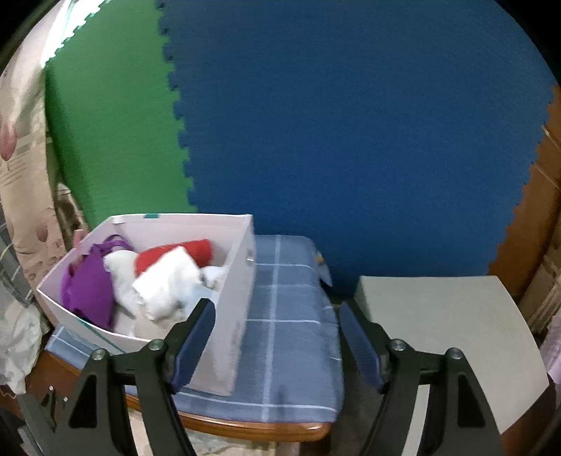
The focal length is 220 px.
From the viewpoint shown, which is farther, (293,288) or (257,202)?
(257,202)

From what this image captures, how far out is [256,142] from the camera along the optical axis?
1.346 ft

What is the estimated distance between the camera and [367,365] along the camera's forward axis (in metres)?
0.070

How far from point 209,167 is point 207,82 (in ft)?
0.649

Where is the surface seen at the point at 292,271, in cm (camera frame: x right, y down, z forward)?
(2.8, 5.2, 38.4)

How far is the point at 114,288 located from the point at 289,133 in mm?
420

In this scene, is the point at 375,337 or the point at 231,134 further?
the point at 231,134

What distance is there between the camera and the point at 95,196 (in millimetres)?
538

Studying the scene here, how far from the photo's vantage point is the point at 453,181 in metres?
0.376

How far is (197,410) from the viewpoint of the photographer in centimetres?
17.2

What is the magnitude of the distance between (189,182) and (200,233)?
223 millimetres

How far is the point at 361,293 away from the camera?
1.301 ft

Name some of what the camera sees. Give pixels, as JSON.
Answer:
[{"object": "white box", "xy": [242, 280]}]

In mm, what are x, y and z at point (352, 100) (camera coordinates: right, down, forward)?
(146, -273, 329)

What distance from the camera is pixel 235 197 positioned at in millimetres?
491

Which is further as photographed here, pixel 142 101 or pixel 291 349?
pixel 142 101

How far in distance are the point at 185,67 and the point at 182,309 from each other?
46.2cm

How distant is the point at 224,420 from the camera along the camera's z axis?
0.168 m
